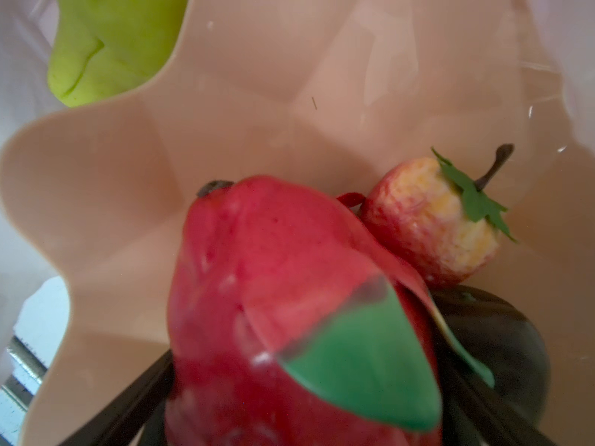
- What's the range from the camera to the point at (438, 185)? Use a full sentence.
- The point at (438, 185) lies at roughly 95 millimeters from the camera.
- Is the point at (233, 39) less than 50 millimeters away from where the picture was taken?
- no
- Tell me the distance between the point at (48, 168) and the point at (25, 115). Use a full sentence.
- A string stretched from the point at (48, 168) to the point at (25, 115) would measure 86 millimeters.
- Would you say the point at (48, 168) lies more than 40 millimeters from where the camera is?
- yes
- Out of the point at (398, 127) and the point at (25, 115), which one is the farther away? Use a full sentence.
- Of the point at (398, 127) and the point at (25, 115), the more remote from the camera is the point at (25, 115).
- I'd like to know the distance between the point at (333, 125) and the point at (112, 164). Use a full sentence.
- A string stretched from the point at (333, 125) to the point at (112, 164) would measure 89 millimeters.
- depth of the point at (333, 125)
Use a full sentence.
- From the lens, the point at (333, 125) is about 113 millimeters away.
